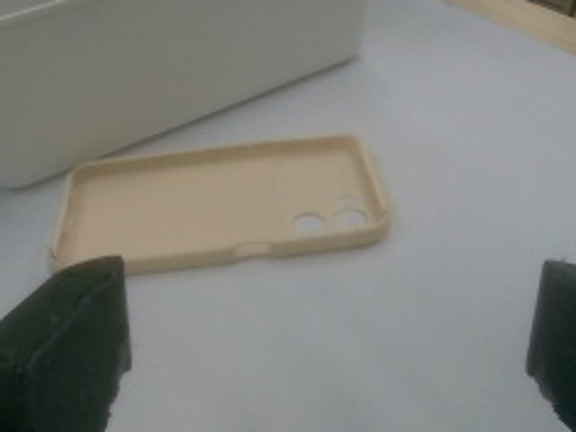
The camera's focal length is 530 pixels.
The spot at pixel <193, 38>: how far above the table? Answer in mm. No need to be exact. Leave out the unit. 56
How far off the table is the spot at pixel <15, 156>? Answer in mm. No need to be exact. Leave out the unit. 25
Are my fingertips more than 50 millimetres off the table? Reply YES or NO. YES.
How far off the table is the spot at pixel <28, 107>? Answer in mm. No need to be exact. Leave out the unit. 49
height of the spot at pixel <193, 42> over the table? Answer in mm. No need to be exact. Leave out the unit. 54
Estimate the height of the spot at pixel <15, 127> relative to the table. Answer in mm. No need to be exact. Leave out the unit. 41
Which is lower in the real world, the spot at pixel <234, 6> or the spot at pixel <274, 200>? spot at pixel <274, 200>
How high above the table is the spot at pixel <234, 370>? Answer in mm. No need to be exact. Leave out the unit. 0
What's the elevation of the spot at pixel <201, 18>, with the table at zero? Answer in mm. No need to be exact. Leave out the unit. 66
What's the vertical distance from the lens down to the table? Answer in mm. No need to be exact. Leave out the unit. 193
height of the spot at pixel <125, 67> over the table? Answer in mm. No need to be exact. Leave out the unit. 53
